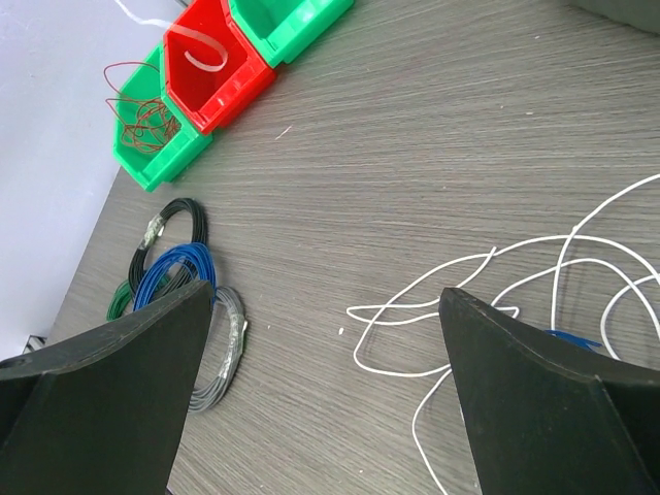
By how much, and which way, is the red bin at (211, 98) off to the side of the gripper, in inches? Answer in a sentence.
The lateral offset of the red bin at (211, 98) from the gripper fingertips is 5.6 in left.
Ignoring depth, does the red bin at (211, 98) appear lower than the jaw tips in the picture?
No.
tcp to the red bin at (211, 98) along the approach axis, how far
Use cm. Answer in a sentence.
The fingertips would draw even with the red bin at (211, 98) after a forward move of 35.9 cm.
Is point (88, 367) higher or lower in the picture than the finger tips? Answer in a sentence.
Point (88, 367) is lower in the picture.
